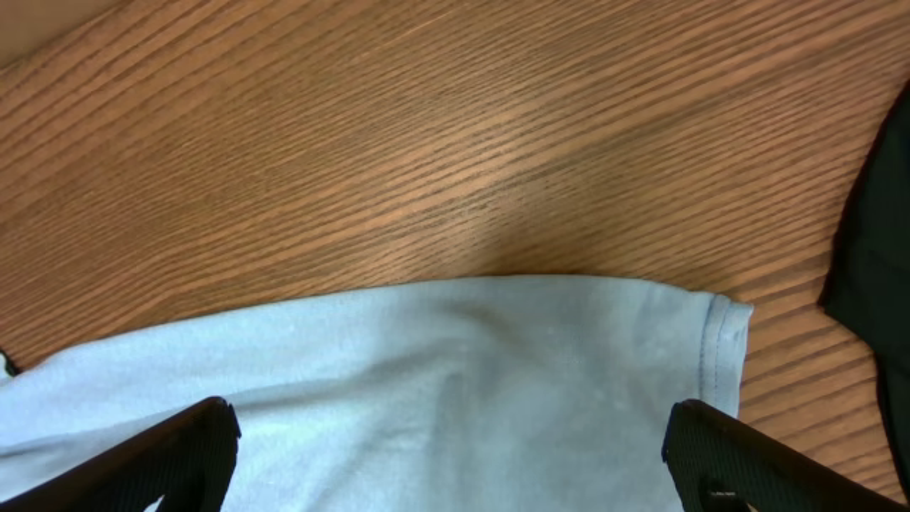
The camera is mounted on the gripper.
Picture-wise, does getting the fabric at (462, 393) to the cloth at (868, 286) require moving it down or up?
Up.
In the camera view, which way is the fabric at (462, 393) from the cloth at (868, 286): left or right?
Left.
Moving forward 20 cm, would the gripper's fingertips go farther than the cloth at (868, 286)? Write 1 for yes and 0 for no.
1
